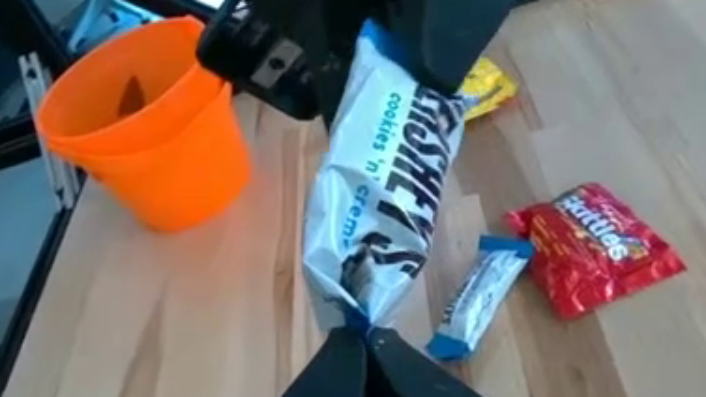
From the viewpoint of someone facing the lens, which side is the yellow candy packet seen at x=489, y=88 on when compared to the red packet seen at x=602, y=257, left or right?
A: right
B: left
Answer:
A
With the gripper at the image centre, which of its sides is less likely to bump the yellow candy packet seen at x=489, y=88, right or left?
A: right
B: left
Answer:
B
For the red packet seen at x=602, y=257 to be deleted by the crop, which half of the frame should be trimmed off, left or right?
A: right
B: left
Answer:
A
